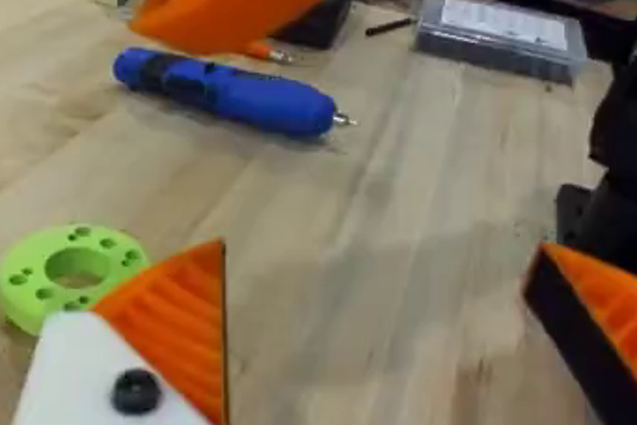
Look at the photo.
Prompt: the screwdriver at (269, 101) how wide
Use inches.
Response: 1.7

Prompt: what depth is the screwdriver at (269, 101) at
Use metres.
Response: 0.580

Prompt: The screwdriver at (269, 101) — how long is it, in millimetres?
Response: 227

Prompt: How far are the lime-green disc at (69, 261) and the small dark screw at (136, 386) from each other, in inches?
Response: 11.7

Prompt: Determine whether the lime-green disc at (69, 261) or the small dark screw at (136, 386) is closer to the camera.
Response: small dark screw

